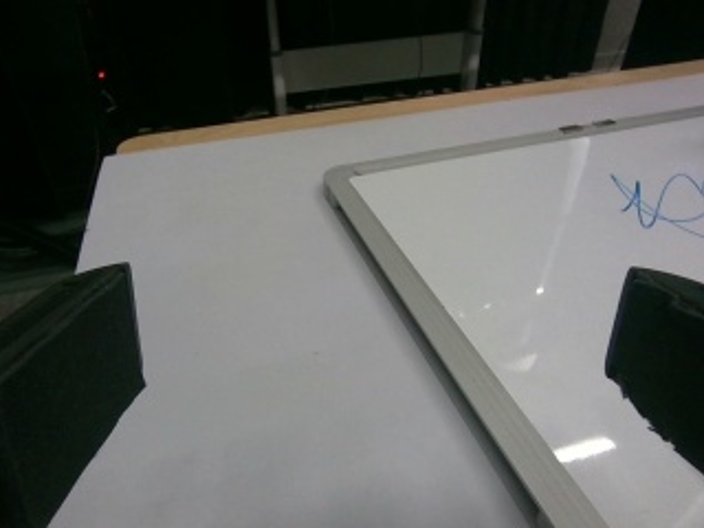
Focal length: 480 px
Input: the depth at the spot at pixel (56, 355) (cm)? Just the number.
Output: 6.2
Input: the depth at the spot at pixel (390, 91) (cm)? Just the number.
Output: 178.8
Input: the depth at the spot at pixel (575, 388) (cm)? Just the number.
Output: 19.5
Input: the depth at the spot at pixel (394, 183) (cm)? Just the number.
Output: 33.3
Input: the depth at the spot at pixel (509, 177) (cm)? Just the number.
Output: 33.7
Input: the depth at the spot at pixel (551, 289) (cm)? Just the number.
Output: 24.4
